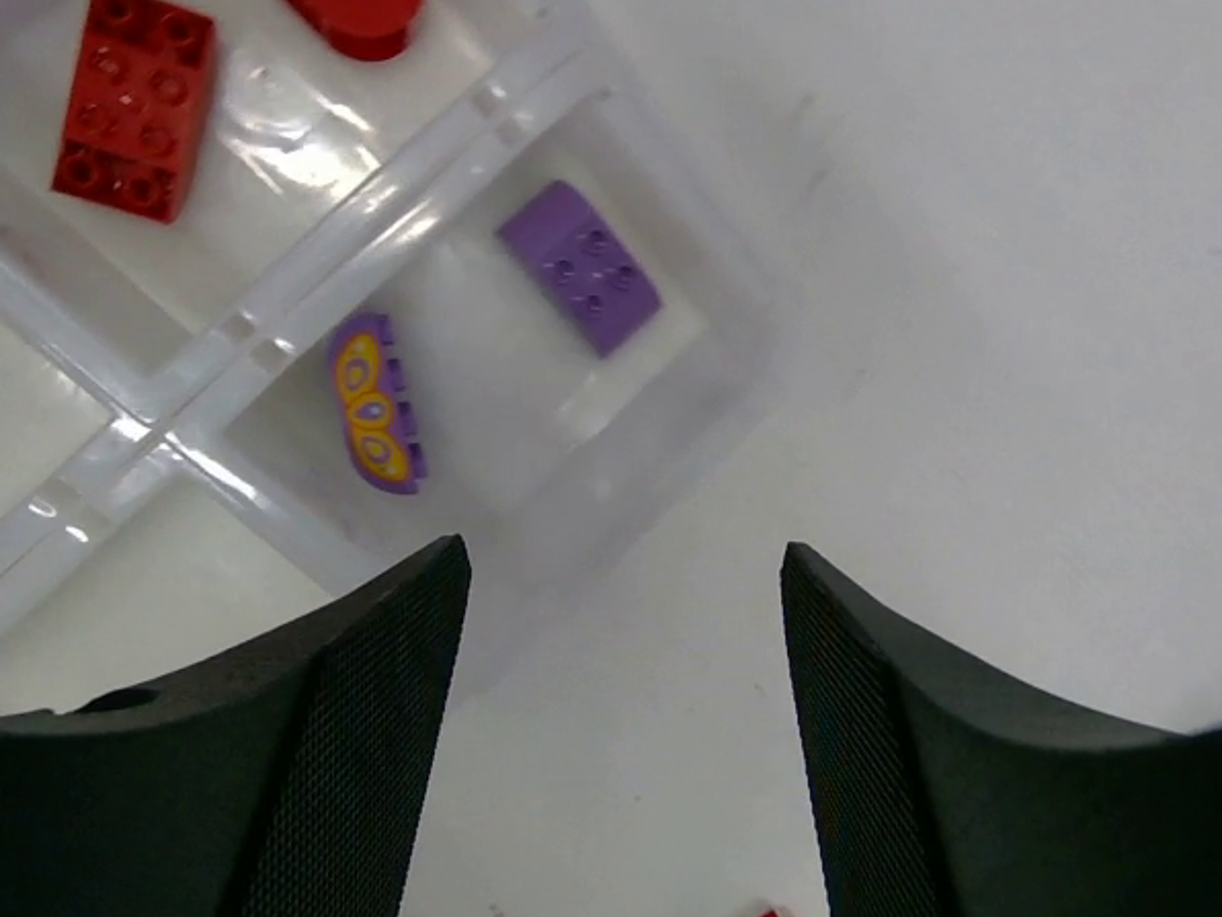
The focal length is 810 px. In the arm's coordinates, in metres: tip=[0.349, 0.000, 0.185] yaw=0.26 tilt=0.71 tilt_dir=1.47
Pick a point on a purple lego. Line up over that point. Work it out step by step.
Purple lego: pixel (558, 236)
Where the gripper would land: (510, 405)
Gap right in the picture ≈ 0.017 m
Gap up in the picture ≈ 0.063 m
Picture right, in the arm's axes = (cos(yaw), sin(yaw)) = (cos(0.26), sin(0.26)) = (0.966, 0.257)
Picture up, in the arm's axes = (-sin(yaw), cos(yaw)) = (-0.257, 0.966)
Move = gap right × picture right + gap up × picture up = 0.017 × (0.966, 0.257) + 0.063 × (-0.257, 0.966) = (0.000, 0.065) m
New position = tip + move = (0.349, 0.000) + (0.000, 0.065) = (0.349, 0.065) m
Distance to move = √(0.000² + 0.065²) = 0.065 m
Lined up already (within 0.02 m)? 0.065 ≥ 0.02, so no
